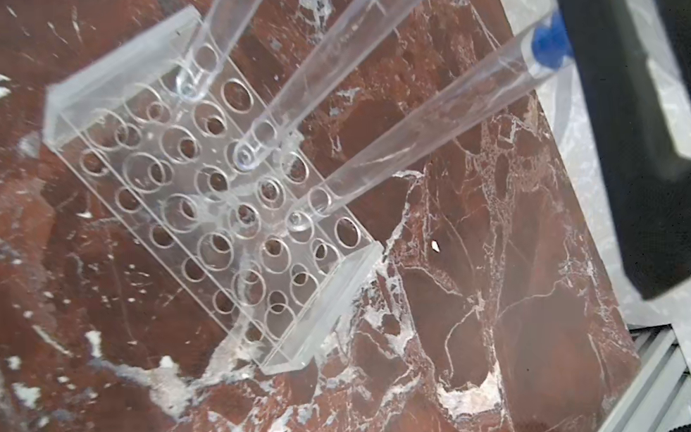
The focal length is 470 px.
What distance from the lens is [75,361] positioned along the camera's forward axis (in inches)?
6.82

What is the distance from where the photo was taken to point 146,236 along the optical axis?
0.669 ft

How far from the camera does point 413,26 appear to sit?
0.37 metres

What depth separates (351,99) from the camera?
1.007ft

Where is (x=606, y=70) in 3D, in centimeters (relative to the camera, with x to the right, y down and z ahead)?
(5.0, -2.5, 9.9)

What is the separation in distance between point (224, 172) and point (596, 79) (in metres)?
0.17

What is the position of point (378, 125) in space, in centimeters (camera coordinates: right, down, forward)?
(2.0, -5.1, 31.5)

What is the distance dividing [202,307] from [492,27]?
0.35 m

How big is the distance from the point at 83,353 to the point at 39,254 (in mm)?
40

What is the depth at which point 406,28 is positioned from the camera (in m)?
0.36

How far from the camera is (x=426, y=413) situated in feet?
0.88

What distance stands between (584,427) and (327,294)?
26.1cm

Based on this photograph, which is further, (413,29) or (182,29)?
(413,29)

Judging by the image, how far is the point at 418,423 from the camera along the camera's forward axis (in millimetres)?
262

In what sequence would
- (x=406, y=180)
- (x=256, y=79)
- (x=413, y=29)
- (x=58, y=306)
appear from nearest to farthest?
1. (x=58, y=306)
2. (x=256, y=79)
3. (x=406, y=180)
4. (x=413, y=29)

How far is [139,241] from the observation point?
0.20m

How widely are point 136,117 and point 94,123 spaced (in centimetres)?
1.8

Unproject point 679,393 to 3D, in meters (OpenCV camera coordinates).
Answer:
(0.327, 0.165, 0.461)

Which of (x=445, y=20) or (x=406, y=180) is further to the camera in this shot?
(x=445, y=20)

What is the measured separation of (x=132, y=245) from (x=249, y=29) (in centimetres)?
13.6

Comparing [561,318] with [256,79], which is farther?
[561,318]

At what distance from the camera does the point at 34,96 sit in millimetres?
197

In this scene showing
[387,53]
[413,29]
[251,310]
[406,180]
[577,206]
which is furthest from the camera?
[577,206]
